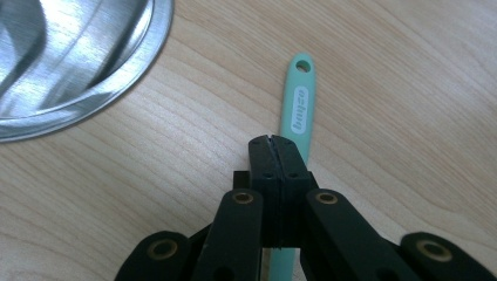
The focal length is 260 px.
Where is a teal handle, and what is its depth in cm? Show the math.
Location: (297, 114)
Endpoints: (282, 105), (313, 108)
Apparent span = sqrt((313 - 282)^2 + (108 - 105)^2) = 31 px
True span: about 1.5 cm
Distance = focal length * true span / apparent span = 260 * 1.5 / 31 = 12.6 cm
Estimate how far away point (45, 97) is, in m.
0.114
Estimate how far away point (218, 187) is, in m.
0.113
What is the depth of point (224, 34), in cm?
13.5
